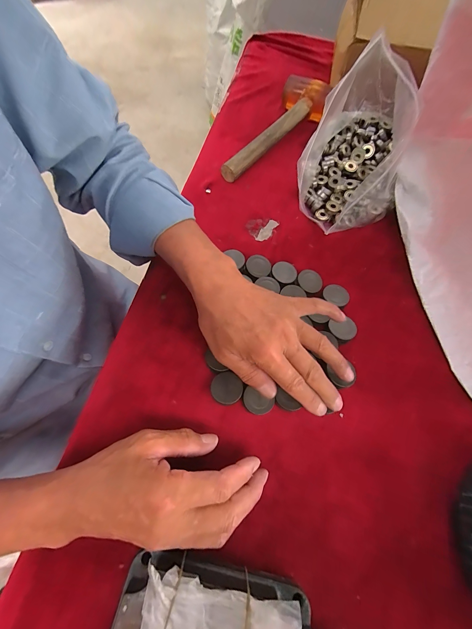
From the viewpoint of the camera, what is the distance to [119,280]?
496mm

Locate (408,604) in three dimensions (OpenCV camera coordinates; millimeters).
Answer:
(144, 242, 221)

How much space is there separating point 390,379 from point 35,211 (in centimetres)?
39.4

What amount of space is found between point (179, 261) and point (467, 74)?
43.1 cm

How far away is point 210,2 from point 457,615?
95.05 inches

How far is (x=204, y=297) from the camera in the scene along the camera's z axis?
24.8 centimetres

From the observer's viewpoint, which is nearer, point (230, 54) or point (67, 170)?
point (67, 170)

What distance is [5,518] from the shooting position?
0.636 ft

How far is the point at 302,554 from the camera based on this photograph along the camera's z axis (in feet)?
0.757

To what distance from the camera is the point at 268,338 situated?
0.236m

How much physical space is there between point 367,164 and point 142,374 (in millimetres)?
467

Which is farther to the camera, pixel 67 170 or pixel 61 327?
pixel 61 327

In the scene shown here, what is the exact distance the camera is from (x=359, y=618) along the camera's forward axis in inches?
8.44

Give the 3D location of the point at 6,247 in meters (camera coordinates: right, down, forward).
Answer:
(-0.191, -0.056, 0.220)

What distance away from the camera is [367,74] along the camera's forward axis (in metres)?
0.340

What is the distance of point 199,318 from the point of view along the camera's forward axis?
0.841 feet

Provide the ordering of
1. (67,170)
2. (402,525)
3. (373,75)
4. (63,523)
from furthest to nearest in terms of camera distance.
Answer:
(373,75), (67,170), (402,525), (63,523)

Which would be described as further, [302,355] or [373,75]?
[373,75]

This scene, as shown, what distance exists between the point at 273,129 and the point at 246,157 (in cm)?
8.0

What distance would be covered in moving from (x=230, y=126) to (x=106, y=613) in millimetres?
636

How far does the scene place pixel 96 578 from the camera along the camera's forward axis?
0.711ft

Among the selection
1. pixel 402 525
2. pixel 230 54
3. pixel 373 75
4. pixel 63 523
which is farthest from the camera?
pixel 230 54

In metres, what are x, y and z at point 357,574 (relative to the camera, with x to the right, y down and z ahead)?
(0.104, 0.223, 0.226)
